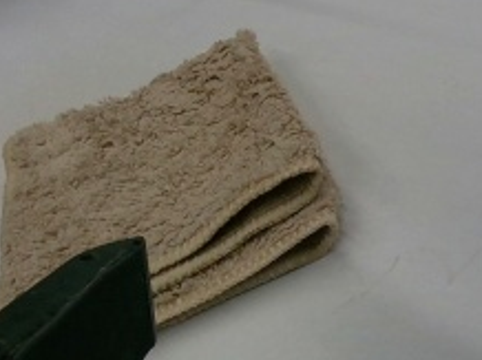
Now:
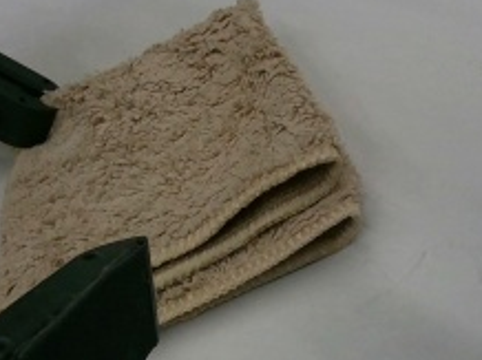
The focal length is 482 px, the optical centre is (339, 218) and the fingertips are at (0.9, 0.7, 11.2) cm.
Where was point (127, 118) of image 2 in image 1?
[131, 142]
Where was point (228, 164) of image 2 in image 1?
[221, 177]
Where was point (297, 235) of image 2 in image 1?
[278, 243]
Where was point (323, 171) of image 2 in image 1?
[306, 180]
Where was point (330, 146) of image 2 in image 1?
[312, 158]
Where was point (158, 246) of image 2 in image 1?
[156, 254]
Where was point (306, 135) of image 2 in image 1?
[291, 148]
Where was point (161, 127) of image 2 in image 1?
[160, 145]
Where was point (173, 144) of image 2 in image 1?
[171, 160]
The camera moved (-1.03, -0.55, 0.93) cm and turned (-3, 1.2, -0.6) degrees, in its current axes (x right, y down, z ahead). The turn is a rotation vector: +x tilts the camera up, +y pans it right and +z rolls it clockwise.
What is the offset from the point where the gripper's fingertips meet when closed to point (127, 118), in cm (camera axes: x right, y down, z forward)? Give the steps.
In image 1: (131, 142)
Lens distortion: small
Without the rotation = (131, 142) rotated by (3, -1.2, 0.6) degrees = (118, 113)
Shift in x = 118 - 127 = -9 px, too small to triangulate
Depth by eye: about 19.1 cm
Right of the camera = (x - centre x) * depth / focal length = (127 - 339) * 19.1 / 482 = -8.4 cm
Down from the camera = (y - centre y) * depth / focal length = (118 - 218) * 19.1 / 482 = -4.0 cm
Offset = (right, down, depth) - fingertips = (-8.4, -4.0, 19.1) - (0.9, 0.7, 11.2) = (-9.3, -4.7, 7.9) cm
If I closed now, would that point be between the fingertips? no
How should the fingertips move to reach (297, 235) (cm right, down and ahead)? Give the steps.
In image 1: (278, 243)
Lens distortion: small
Without the rotation = (278, 243) rotated by (3, -1.2, 0.6) degrees = (268, 217)
Shift in x = 268 - 297 = -29 px
Pixels from centre = 268 - 339 = -71 px
Depth = (focal length * move right - pixels from centre * move ahead) / shift = (482 * (-1.03) - (-71) * 0.93) / (-29) = (-496.46 - (-66.03)) / (-29) = -430.43 / (-29) = 14.8 cm
Right of the camera = (x - centre x) * depth / focal length = (297 - 339) * 14.8 / 482 = -1.3 cm
Down from the camera = (y - centre y) * depth / focal length = (235 - 218) * 14.8 / 482 = 0.5 cm
Offset = (right, down, depth) - fingertips = (-1.3, 0.5, 14.8) - (0.9, 0.7, 11.2) = (-2.2, -0.2, 3.6) cm
If I closed now, would that point be between the fingertips? no
